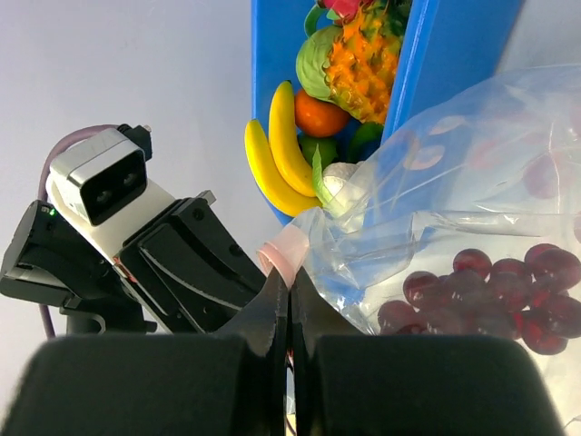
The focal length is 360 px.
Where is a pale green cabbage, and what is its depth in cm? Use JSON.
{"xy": [313, 73], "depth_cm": 40.4}
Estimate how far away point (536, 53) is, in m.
0.271
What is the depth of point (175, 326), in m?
0.234
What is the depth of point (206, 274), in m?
0.213
